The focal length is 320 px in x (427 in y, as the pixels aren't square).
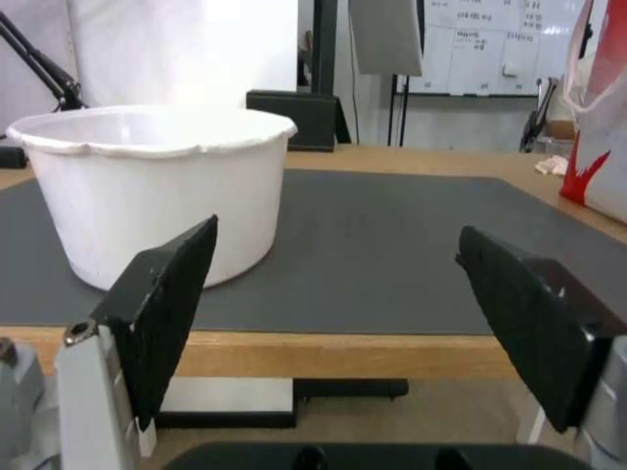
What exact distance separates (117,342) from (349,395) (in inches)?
51.22

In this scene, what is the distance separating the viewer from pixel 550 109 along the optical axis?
194.5cm

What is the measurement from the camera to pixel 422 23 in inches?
70.60

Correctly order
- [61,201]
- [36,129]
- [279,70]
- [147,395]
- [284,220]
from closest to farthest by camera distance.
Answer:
[147,395]
[61,201]
[36,129]
[284,220]
[279,70]

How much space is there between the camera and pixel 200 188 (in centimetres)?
23.5

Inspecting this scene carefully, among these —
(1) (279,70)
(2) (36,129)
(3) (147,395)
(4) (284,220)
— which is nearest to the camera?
(3) (147,395)

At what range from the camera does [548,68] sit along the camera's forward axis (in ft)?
9.607

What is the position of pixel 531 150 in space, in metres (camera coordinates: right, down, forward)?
(1.459, -0.418, 2.099)

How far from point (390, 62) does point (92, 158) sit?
1951 millimetres

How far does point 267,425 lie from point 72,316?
3.385 feet

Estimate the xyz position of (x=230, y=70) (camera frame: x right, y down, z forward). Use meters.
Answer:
(-0.207, -0.312, 0.807)

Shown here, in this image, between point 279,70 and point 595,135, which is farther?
point 279,70

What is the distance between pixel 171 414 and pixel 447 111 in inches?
119.66

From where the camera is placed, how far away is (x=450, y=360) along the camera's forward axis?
242 millimetres

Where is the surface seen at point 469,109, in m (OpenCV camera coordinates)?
(1.545, -0.924, 3.123)

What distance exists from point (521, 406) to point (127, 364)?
1601 mm

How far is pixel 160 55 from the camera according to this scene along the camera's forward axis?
793mm

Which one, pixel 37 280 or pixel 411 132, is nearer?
pixel 37 280

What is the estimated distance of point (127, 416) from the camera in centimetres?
7.5

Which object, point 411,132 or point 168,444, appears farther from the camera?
point 411,132

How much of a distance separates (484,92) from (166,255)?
11.177ft

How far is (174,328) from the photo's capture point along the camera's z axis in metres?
0.096

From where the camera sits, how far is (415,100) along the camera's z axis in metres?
3.072
